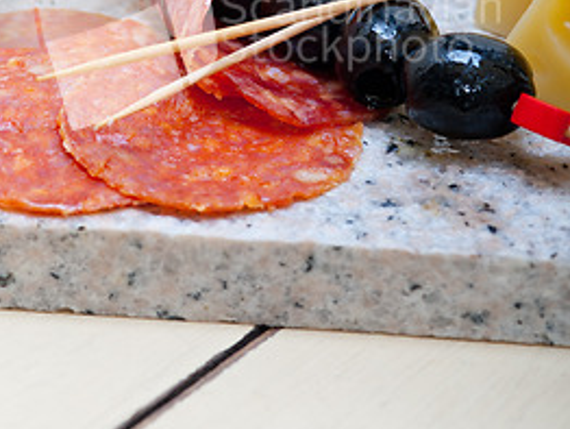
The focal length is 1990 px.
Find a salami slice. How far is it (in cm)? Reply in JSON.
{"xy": [190, 136], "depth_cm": 36.9}
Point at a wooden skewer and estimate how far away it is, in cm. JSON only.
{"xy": [314, 9], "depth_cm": 36.9}
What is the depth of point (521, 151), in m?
0.368
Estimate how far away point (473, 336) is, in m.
0.355
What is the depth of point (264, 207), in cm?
35.5
